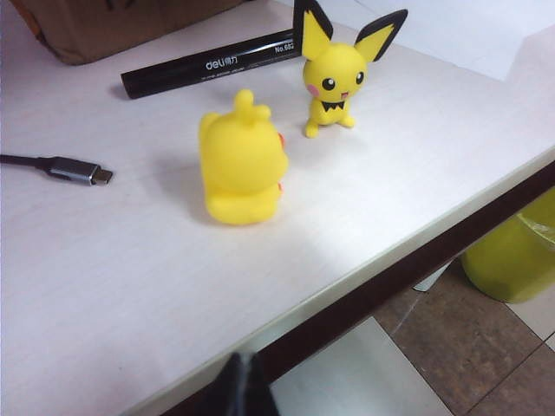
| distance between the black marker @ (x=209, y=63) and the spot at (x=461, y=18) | 217 millimetres |
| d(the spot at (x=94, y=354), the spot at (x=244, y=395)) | 93 millimetres |
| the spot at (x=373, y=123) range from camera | 240 millimetres |
